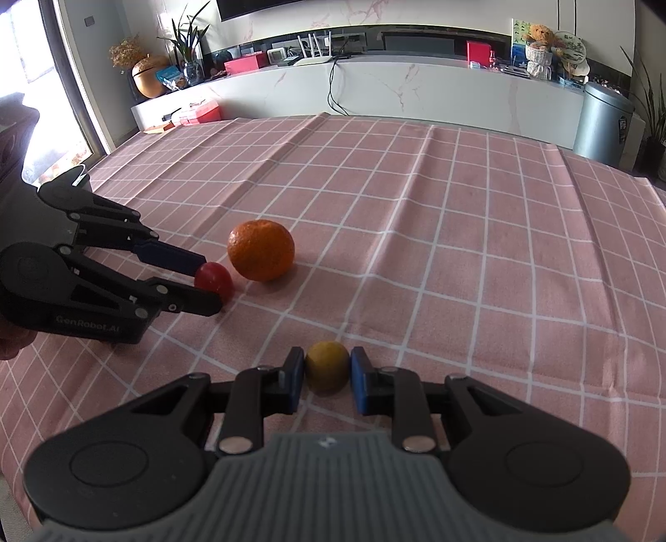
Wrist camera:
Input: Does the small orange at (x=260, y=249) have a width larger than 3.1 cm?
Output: Yes.
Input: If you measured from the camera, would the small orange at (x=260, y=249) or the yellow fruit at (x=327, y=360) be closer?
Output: The yellow fruit.
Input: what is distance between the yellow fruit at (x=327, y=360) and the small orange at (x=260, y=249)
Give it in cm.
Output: Approximately 8.8 cm.
